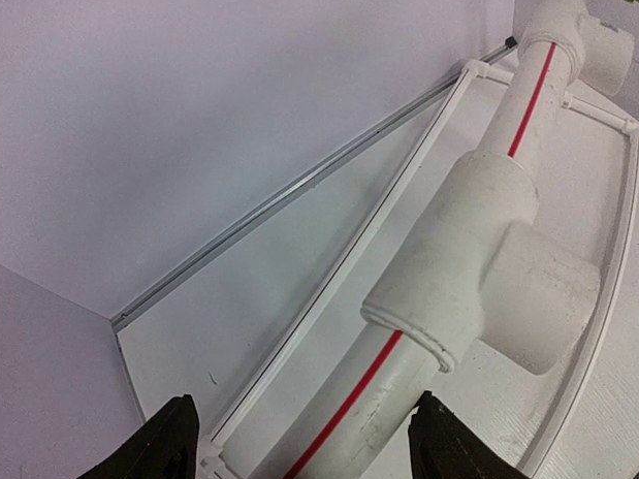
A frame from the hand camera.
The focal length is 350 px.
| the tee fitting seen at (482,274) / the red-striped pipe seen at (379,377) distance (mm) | 38 |
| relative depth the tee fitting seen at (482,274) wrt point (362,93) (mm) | -508 |
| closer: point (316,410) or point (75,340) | point (316,410) |
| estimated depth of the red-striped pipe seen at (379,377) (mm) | 84 |
